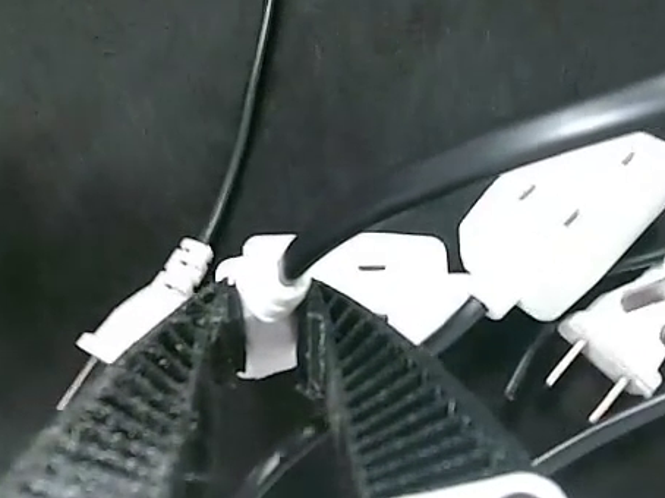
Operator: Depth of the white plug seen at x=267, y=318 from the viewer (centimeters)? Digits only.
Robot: 13.1
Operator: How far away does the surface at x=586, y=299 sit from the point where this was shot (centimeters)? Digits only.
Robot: 16.6
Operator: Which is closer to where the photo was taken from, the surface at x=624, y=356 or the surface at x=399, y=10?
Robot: surface at x=624, y=356
